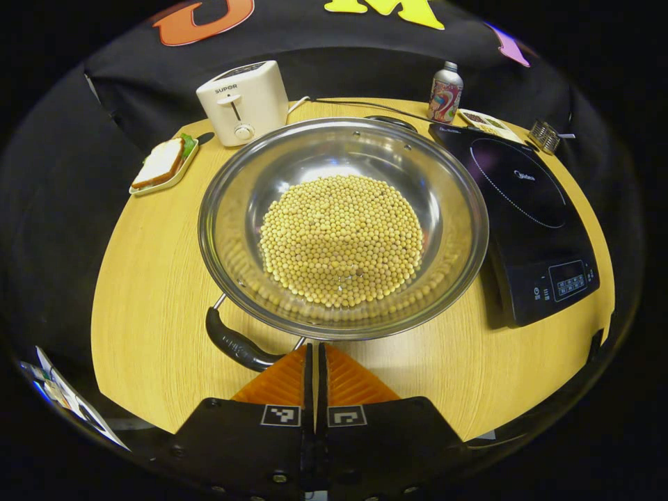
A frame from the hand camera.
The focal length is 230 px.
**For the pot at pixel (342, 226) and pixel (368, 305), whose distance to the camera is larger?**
the pot at pixel (342, 226)

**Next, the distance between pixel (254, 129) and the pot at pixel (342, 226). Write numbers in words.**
twenty-five centimetres

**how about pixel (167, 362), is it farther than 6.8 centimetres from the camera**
yep

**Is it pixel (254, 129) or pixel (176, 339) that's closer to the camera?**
pixel (176, 339)

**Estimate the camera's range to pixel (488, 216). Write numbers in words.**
nineteen centimetres

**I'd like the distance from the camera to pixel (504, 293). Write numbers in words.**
sixteen centimetres

